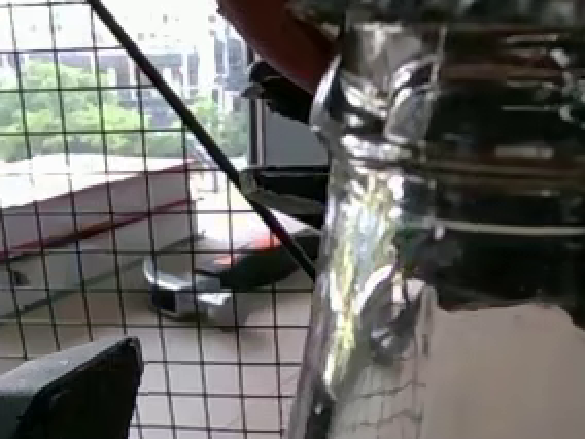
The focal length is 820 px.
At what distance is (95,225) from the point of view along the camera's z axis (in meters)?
0.553

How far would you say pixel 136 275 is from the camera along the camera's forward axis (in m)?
0.546

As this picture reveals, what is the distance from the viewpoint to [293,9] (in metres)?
0.074

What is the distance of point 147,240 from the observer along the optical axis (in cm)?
59.9

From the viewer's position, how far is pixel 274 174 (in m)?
0.145

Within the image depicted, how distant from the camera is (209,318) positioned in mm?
469

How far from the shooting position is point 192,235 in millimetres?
646
